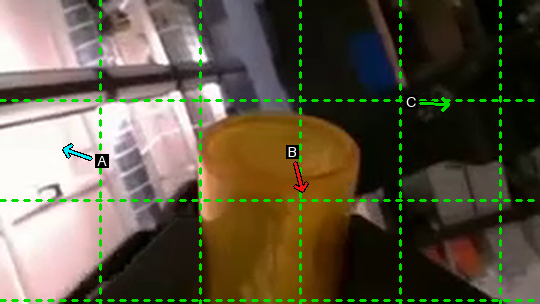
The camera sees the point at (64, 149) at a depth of three hundred eighty-five centimetres.
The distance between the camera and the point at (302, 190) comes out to nine centimetres.
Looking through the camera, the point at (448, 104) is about fifty-eight centimetres away.
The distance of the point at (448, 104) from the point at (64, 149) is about three hundred fifty-four centimetres.
